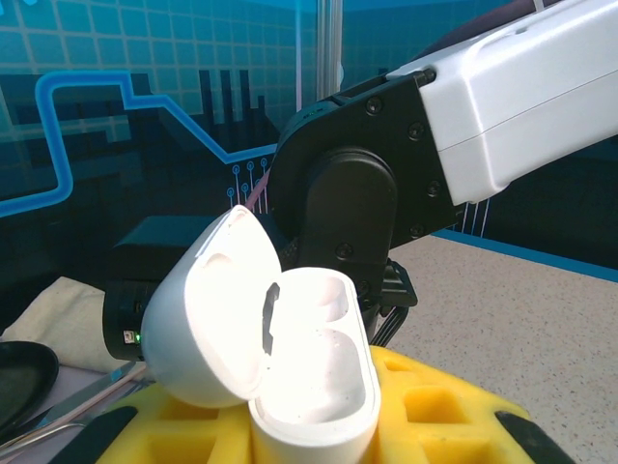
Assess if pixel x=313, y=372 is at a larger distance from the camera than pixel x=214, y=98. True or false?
False.
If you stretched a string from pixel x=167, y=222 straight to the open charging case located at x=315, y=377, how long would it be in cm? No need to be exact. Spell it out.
Fourteen centimetres.
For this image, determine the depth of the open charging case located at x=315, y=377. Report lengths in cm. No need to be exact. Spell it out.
Six centimetres.
